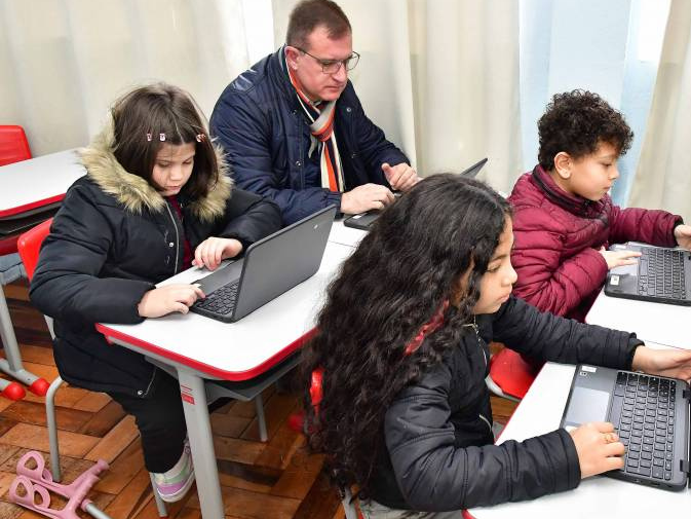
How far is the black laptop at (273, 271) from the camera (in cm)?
151.3
